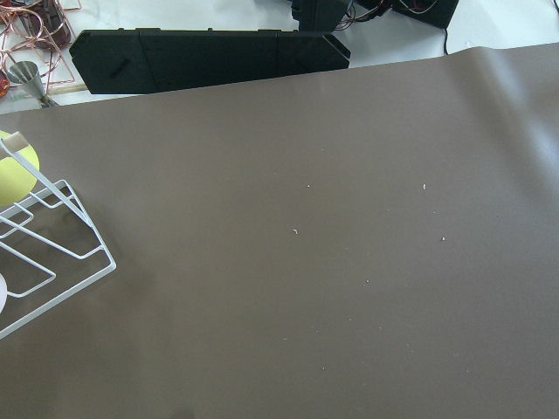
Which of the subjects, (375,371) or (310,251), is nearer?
(375,371)

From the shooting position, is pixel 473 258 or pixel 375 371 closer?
pixel 375 371

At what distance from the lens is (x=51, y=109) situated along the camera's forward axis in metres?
0.54

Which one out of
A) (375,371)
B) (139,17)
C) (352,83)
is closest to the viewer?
(375,371)

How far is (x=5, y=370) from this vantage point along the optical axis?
0.41 m

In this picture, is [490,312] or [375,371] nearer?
[375,371]

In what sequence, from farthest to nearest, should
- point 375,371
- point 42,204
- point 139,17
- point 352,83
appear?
point 139,17
point 352,83
point 42,204
point 375,371

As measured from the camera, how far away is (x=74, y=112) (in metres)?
0.54

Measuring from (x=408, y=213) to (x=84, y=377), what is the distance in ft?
1.33

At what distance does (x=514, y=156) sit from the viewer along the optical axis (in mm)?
541

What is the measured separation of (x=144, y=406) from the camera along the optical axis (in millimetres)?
406

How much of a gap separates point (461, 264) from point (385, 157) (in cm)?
16.3

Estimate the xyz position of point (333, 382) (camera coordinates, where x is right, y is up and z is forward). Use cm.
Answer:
(5.5, -17.8, 42.2)

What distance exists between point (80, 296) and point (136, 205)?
0.394 ft

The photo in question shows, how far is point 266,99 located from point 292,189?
5.67 inches

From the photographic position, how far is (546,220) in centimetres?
50.5

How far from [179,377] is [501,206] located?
1.416 ft

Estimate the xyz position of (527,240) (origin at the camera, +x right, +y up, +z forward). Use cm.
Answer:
(30.1, -3.5, 49.4)

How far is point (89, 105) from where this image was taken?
549mm

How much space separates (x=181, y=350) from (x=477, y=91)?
52.5 centimetres

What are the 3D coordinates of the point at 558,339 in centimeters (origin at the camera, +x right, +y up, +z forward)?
(30.9, -14.1, 44.8)

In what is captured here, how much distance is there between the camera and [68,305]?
17.45 inches

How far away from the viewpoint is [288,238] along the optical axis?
1.586ft
